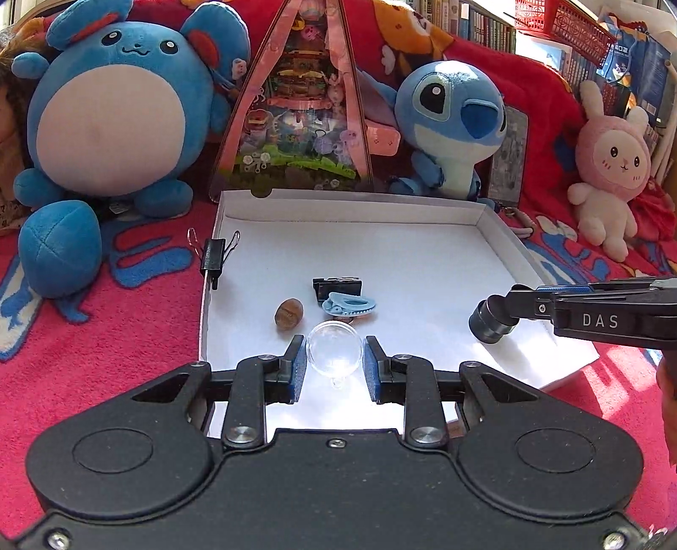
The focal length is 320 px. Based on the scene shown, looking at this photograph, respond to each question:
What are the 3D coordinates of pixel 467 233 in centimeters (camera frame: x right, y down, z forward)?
(15.4, -3.9, 34.8)

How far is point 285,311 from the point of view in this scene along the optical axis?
0.205 metres

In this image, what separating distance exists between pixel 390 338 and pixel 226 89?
0.899 ft

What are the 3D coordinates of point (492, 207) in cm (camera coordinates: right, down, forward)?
(20.2, -7.7, 36.9)

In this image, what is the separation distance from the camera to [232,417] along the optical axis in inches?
2.58

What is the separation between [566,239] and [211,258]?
485mm

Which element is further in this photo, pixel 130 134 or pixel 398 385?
pixel 130 134

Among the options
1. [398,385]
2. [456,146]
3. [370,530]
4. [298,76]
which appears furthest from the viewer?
[456,146]

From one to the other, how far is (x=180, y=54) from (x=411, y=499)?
1.075 feet

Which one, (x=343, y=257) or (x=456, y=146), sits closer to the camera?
(x=343, y=257)

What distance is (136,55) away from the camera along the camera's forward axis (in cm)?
18.2

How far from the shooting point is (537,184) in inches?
17.78

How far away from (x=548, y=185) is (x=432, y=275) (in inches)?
14.49

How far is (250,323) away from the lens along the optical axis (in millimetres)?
209

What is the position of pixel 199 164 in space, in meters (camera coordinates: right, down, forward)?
(-0.147, -0.109, 0.304)

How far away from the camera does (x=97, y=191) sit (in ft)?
0.749

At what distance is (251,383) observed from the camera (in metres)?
0.083

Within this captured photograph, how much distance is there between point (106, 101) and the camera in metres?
0.180

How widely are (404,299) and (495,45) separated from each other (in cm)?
46.5

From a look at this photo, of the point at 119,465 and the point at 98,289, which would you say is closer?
the point at 119,465

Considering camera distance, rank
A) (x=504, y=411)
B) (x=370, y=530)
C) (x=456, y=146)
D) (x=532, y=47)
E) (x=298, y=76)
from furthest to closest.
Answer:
(x=532, y=47) > (x=456, y=146) > (x=298, y=76) > (x=504, y=411) > (x=370, y=530)

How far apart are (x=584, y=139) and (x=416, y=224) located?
1.292 ft

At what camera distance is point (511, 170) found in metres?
0.422
